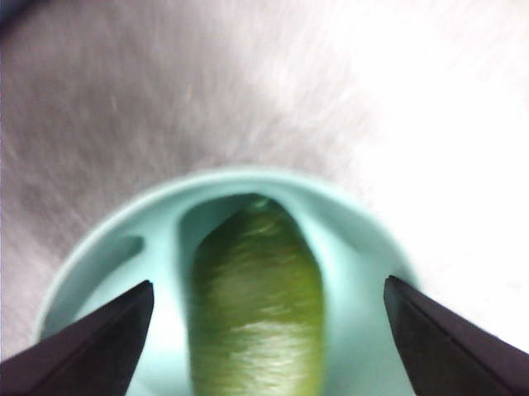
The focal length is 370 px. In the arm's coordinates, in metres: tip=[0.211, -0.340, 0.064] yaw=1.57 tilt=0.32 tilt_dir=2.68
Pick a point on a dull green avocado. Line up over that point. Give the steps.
Dull green avocado: at (256, 311)
Where the gripper would land: (271, 283)
Gap right in the image ≈ -0.005 m
Gap up in the image ≈ -0.009 m
Image right, in the arm's axes = (cos(yaw), sin(yaw)) = (cos(1.57), sin(1.57)) = (0.001, 1.000)
Image up, in the arm's axes = (-sin(yaw), cos(yaw)) = (-1.000, 0.001)
Move = gap right × image right + gap up × image up = -0.005 × (0.001, 1.000) + (-0.009) × (-1.000, 0.001) = (0.009, -0.005) m
New position = tip + move = (0.211, -0.340) + (0.009, -0.005) = (0.220, -0.345) m
Length of the move = √(0.009² + (-0.005)²) = 0.010 m
Lined up before moving (within 0.02 m)? 0.010 < 0.02, so yes
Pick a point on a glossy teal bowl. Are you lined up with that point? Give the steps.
Glossy teal bowl: at (147, 241)
Where the gripper would land: (271, 283)
Gap right in the image ≈ -0.046 m
Gap up in the image ≈ 0.010 m
Image right, in the arm's axes = (cos(yaw), sin(yaw)) = (cos(1.57), sin(1.57)) = (0.001, 1.000)
Image up, in the arm's axes = (-sin(yaw), cos(yaw)) = (-1.000, 0.001)
Move = gap right × image right + gap up × image up = -0.046 × (0.001, 1.000) + 0.010 × (-1.000, 0.001) = (-0.010, -0.046) m
New position = tip + move = (0.211, -0.340) + (-0.010, -0.046) = (0.201, -0.386) m
Length of the move = √((-0.010)² + (-0.046)²) = 0.047 m
Lined up (within 0.02 m)? 0.047 ≥ 0.02, so no
